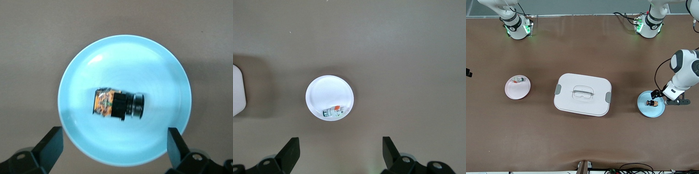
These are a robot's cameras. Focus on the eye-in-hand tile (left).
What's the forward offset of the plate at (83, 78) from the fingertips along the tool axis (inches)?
3.7 inches
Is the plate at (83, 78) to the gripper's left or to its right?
Left
